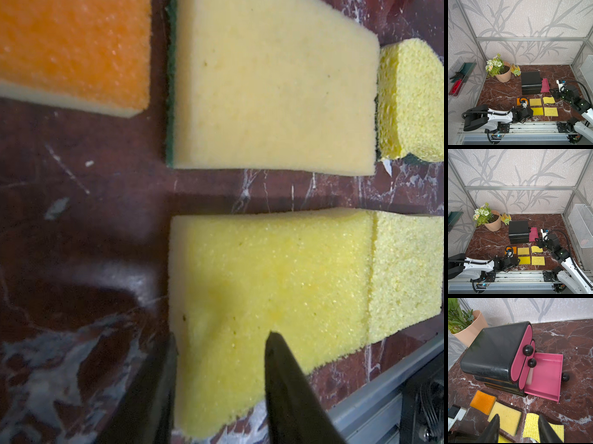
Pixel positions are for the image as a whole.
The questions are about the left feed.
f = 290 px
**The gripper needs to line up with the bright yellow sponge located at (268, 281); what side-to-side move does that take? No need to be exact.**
Looks like 2 centimeters right.

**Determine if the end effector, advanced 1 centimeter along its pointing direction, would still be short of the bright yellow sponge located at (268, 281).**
yes

